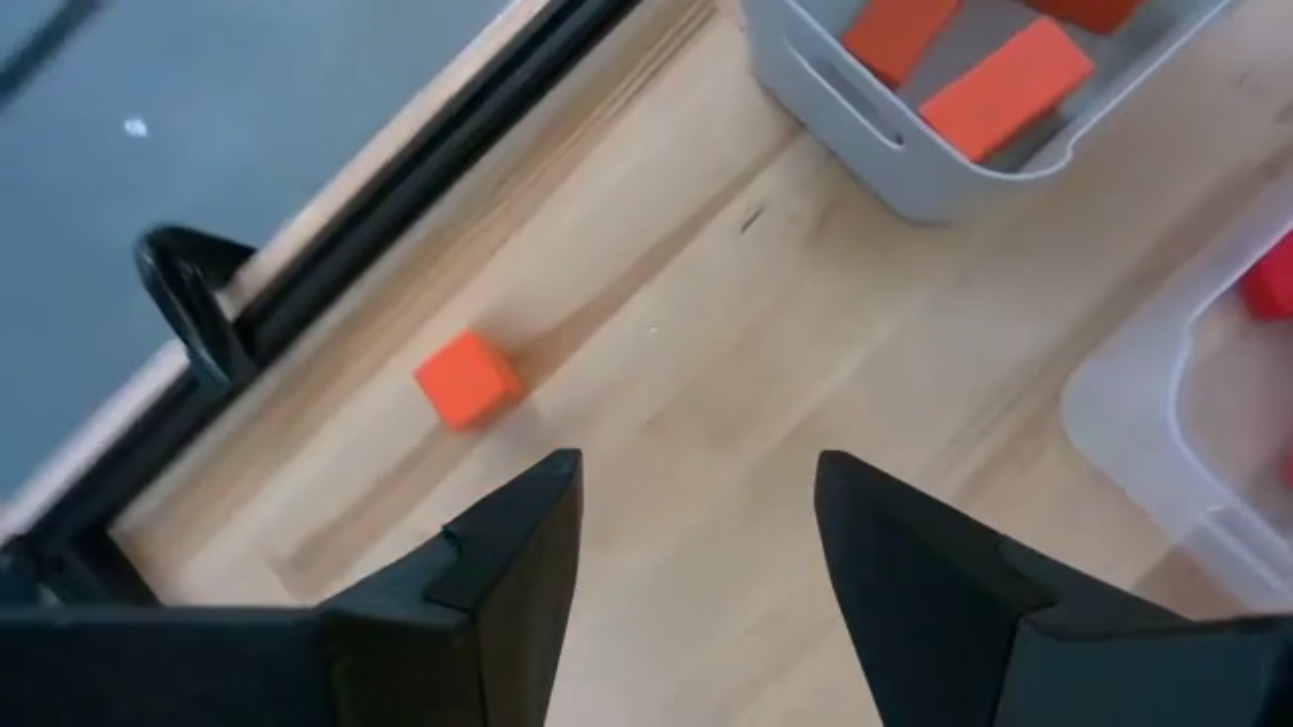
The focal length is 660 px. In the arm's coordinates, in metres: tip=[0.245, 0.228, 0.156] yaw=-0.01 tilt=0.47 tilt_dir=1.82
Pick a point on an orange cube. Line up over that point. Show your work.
Orange cube: pixel (467, 378)
Where the gripper would land: (729, 457)
Gap right in the picture ≈ -0.104 m
Gap up in the picture ≈ 0.033 m
Picture right, in the arm's axes = (cos(yaw), sin(yaw)) = (cos(-0.01), sin(-0.01)) = (1.000, -0.010)
Picture up, in the arm's axes = (-sin(yaw), cos(yaw)) = (0.010, 1.000)
Move = gap right * picture right + gap up * picture up = -0.104 * (1.000, -0.010) + 0.033 * (0.010, 1.000) = (-0.104, 0.034) m
Target = tip + move = (0.245, 0.228) + (-0.104, 0.034) = (0.141, 0.262) m
Distance to move = sqrt((-0.104)^2 + 0.034^2) = 0.109 m
Lined up before moving (within 0.02 m)? 0.109 >= 0.02, so no
